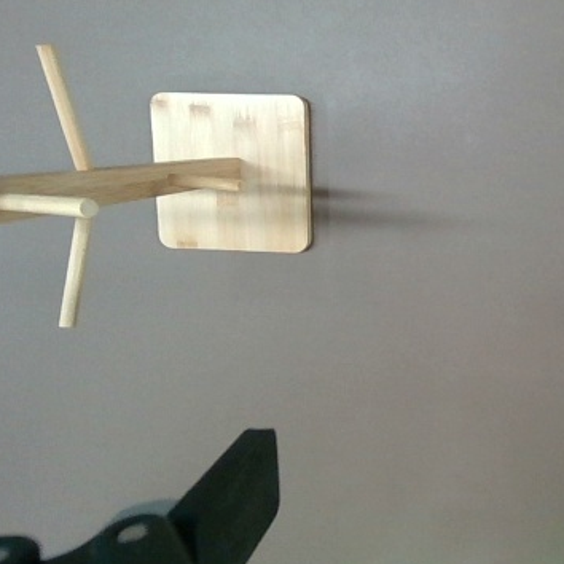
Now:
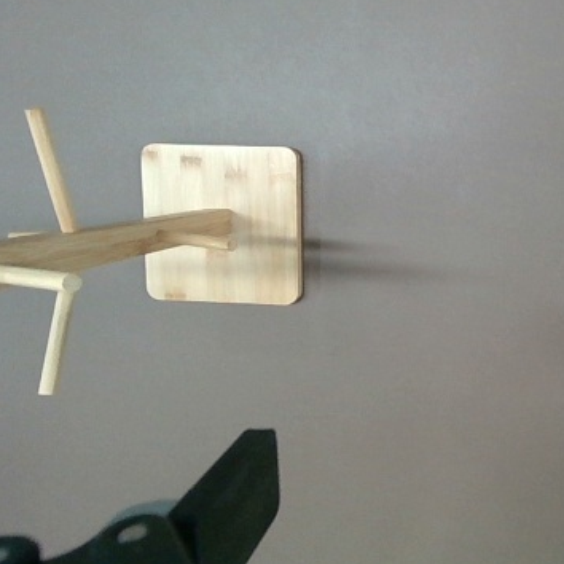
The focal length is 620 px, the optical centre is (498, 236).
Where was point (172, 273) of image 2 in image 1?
[184, 221]
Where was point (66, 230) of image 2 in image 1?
[80, 167]
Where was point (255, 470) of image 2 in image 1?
on the gripper
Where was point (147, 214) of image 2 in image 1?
[157, 160]
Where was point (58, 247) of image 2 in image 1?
[73, 183]
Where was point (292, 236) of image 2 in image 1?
[301, 185]
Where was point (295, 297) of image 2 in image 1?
[305, 245]
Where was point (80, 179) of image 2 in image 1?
[90, 127]
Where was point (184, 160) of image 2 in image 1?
[193, 108]
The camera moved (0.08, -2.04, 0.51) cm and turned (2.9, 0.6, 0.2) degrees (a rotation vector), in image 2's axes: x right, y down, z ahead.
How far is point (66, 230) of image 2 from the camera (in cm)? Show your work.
Match in image 1: (80, 167)
Lens distortion: too large to triangulate
Estimated depth ≈ 40.4 cm
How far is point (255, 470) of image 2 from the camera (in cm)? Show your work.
Match in image 1: it moves with the camera, so can't triangulate
Estimated depth ≈ 13.7 cm
